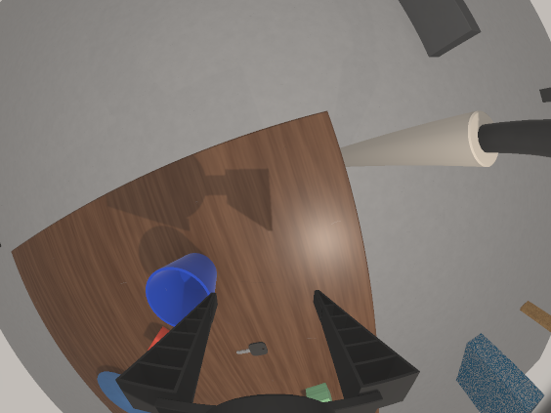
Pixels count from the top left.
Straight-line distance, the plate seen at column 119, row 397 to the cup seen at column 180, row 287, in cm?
42.5
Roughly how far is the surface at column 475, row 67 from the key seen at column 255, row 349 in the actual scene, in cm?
213.6
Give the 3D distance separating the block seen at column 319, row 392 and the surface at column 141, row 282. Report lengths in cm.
35.2
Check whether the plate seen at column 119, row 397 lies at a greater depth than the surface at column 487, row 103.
No.
